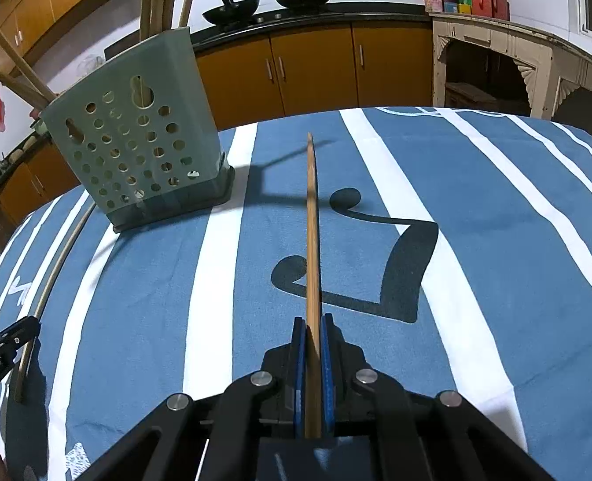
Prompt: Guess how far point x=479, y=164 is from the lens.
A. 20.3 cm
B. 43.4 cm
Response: A. 20.3 cm

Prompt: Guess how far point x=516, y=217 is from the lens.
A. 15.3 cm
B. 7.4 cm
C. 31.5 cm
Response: A. 15.3 cm

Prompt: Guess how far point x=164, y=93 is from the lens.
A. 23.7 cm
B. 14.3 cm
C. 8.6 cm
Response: B. 14.3 cm

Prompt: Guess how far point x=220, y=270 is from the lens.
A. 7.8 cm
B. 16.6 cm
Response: B. 16.6 cm

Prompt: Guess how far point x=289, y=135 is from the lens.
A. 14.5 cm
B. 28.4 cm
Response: B. 28.4 cm

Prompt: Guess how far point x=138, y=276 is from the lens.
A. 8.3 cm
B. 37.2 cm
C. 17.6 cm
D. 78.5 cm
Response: C. 17.6 cm

